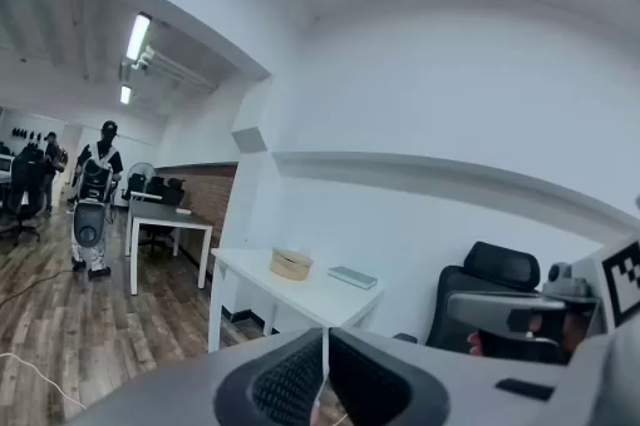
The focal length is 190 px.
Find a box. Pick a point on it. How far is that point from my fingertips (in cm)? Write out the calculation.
Where the fingertips would meet: pixel (334, 317), depth ≈ 11.0 cm
Box: pixel (291, 264), depth ≈ 81.8 cm
Ahead = object depth - fingertip depth = 81.8 - 11.0 = 70.8 cm
Right of the fingertips ≈ -13.9 cm
Down from the fingertips ≈ 9.7 cm
Straight-line distance = √(ahead² + right² + down²) = √(70.8² + (-13.9)² + 9.7²) = 72.8 cm
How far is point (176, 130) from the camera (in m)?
3.444
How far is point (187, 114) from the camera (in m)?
3.141
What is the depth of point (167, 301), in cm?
141.1
